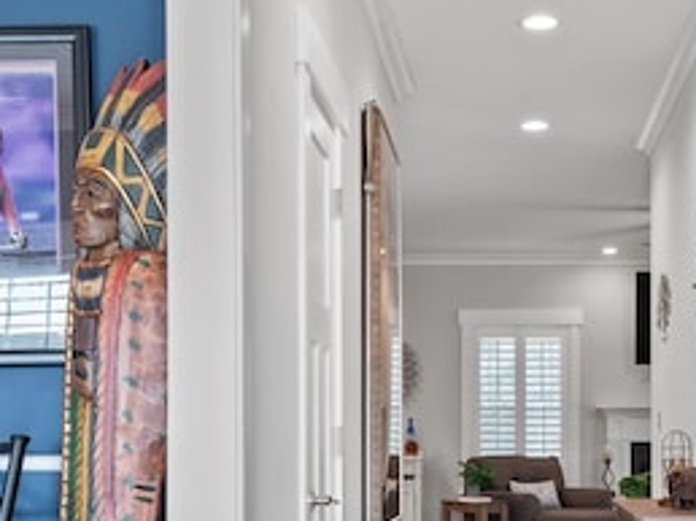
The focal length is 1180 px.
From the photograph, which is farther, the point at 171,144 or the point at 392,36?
the point at 392,36

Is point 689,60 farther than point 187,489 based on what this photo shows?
Yes

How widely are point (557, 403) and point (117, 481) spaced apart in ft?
27.9

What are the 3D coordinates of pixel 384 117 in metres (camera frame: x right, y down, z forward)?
(0.16, -0.59, 5.03)

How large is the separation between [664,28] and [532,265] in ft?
19.7

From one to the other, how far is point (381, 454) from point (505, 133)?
8.79ft

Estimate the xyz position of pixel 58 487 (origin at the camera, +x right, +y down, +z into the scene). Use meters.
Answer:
(-0.68, 0.54, 2.85)

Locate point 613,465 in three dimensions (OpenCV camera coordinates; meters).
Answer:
(2.39, 1.84, 10.33)

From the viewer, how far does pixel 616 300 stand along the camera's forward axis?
10.7m

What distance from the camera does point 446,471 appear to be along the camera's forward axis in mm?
10613

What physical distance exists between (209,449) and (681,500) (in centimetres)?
244

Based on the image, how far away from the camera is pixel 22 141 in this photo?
299 centimetres

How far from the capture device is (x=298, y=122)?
322 cm

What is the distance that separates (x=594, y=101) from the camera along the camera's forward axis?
601 cm

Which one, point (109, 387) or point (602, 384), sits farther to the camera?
point (602, 384)

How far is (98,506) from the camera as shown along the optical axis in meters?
2.49

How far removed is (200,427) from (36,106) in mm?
1034

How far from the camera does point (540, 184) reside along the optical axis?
7967 millimetres

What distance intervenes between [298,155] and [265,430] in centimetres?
84

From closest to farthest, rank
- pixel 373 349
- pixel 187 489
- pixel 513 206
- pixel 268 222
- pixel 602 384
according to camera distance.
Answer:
pixel 187 489 < pixel 268 222 < pixel 373 349 < pixel 513 206 < pixel 602 384

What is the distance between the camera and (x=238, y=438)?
7.71 ft

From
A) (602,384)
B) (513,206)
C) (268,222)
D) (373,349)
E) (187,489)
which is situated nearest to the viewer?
(187,489)

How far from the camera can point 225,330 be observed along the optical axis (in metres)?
2.37
